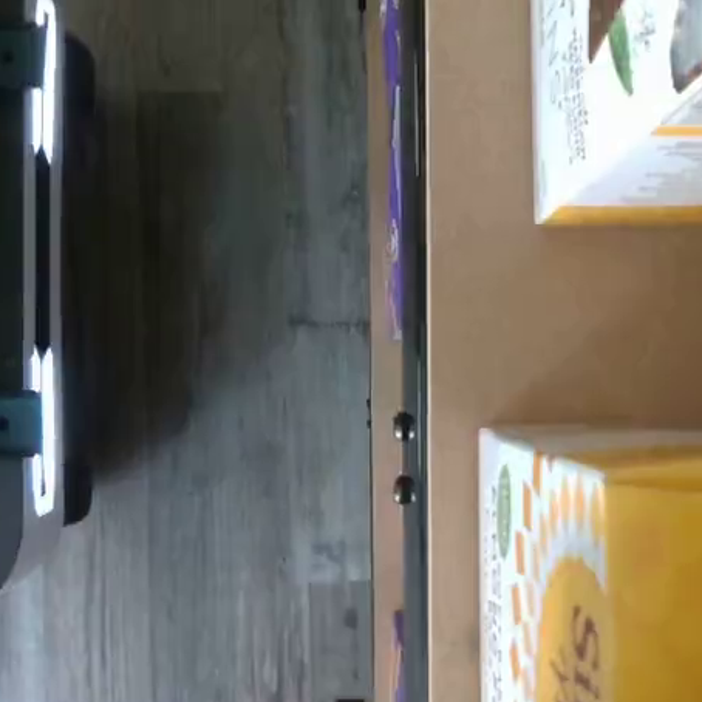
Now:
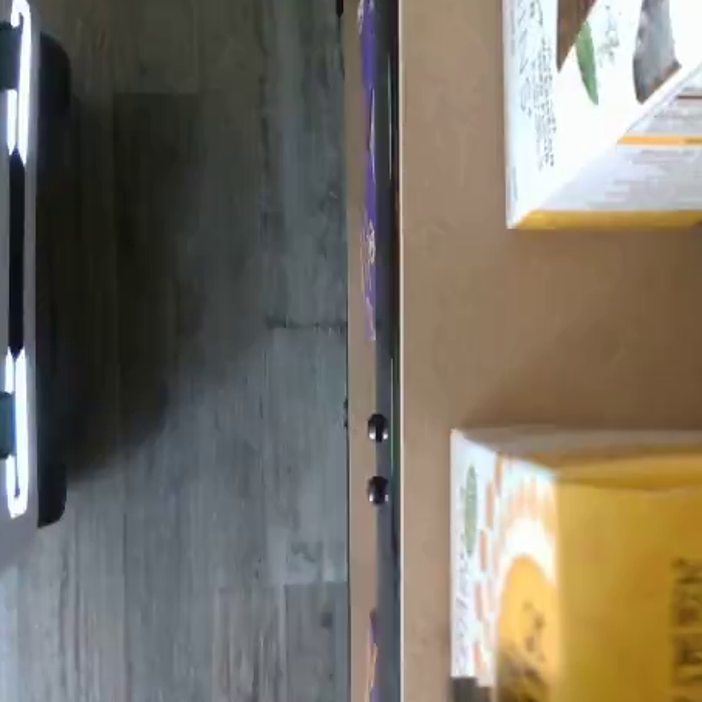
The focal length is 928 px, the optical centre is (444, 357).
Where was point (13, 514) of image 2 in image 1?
[39, 512]
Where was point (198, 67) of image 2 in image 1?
[221, 66]
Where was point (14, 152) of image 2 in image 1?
[40, 150]
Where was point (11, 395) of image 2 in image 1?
[38, 394]
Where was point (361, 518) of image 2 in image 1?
[385, 518]
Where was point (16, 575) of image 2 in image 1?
[42, 573]
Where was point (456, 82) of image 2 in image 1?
[483, 76]
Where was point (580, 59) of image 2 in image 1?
[614, 48]
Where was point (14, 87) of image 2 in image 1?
[39, 85]
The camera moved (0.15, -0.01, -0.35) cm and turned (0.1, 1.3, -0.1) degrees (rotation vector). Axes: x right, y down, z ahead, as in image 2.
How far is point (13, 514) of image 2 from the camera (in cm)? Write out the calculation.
In image 1: (39, 512)
Lens distortion: small
Corrected for the turn = (39, 512) rotated by (-0.1, -1.3, 0.1) degrees = (13, 515)
Disparity in y = 515 - 514 = 1 px, too small to triangulate
Depth by eye ~ 64.2 cm
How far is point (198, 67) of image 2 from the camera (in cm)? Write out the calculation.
In image 1: (221, 66)
Lens distortion: small
Corrected for the turn = (221, 66) rotated by (-0.1, -1.3, 0.1) degrees = (199, 66)
Disparity in x = 199 - 198 = 1 px, too small to triangulate
Depth by eye ~ 96.7 cm
